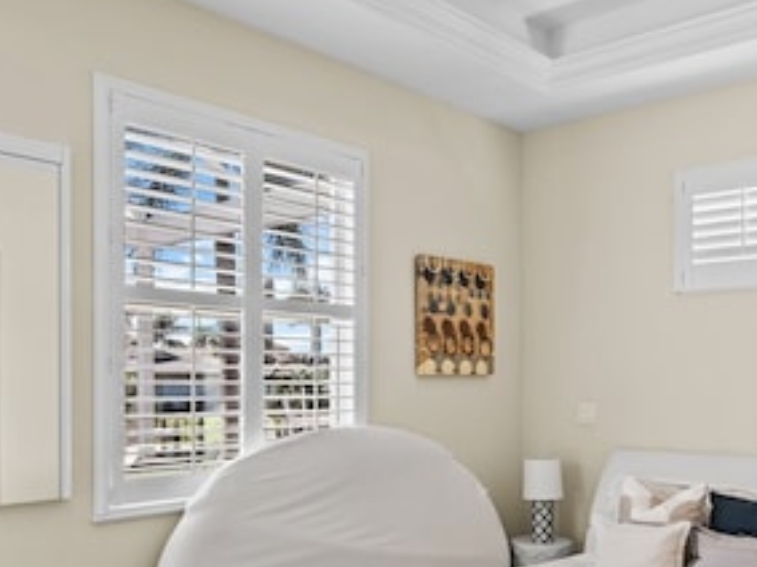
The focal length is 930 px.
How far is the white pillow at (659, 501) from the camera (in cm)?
379.7
